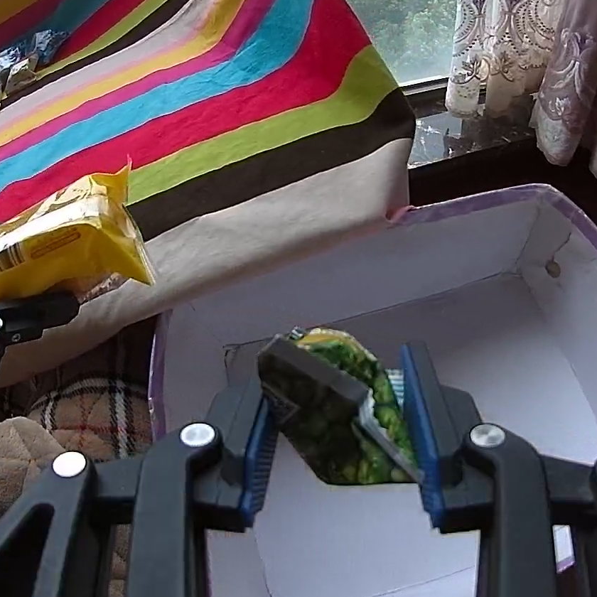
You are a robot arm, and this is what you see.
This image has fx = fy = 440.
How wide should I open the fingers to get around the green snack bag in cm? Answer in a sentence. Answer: To fit around the green snack bag, the fingers should spread 2.9 centimetres.
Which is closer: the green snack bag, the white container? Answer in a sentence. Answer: For the green snack bag versus the white container, closer to the camera is the green snack bag.
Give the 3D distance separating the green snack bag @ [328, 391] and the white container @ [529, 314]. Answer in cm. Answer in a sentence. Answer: The white container @ [529, 314] lies at a distance from the green snack bag @ [328, 391] of about 33.3 centimetres.
